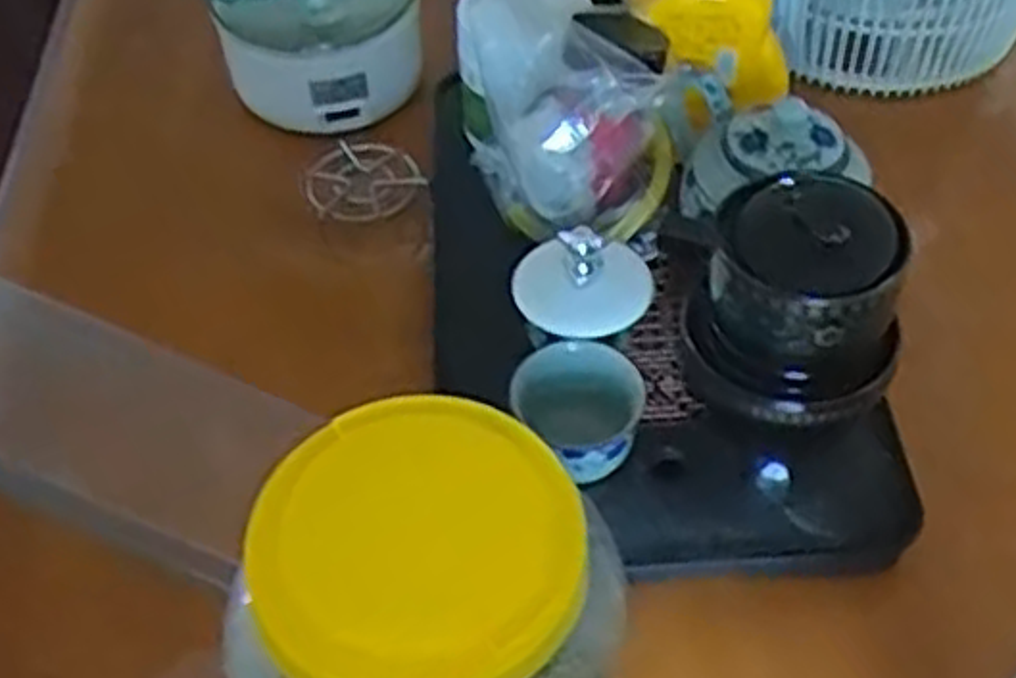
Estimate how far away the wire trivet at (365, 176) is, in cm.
82.8
